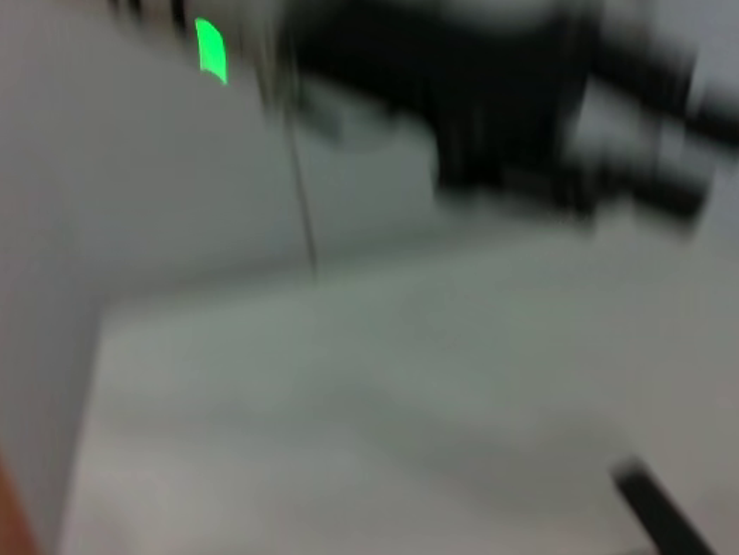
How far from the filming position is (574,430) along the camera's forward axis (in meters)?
0.572

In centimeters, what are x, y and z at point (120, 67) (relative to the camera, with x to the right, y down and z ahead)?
(-24.1, -20.3, 82.8)

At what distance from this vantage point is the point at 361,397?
2.107 feet

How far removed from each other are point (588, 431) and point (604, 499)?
64 millimetres

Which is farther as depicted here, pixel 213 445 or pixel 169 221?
pixel 169 221

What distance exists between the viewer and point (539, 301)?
73.6cm

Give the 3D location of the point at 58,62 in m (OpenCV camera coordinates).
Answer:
(-0.297, -0.205, 0.819)

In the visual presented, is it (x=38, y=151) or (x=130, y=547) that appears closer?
(x=130, y=547)

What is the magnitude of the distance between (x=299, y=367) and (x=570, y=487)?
262 millimetres

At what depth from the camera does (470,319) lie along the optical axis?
73.2cm

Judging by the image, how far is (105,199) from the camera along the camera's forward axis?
34.73 inches

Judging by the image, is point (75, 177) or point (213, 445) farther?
point (75, 177)

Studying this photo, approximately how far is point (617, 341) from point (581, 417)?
0.101 m

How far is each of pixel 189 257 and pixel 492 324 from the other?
36.7 cm

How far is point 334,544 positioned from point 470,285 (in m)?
0.349

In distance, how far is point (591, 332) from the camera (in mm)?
678

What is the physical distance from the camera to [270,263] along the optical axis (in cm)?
93.8

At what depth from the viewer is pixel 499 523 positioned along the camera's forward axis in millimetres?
497

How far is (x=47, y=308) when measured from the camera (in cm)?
93.0

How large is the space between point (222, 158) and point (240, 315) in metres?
0.184

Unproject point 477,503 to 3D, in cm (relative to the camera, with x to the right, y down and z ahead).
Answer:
(6.5, 13.5, 51.4)
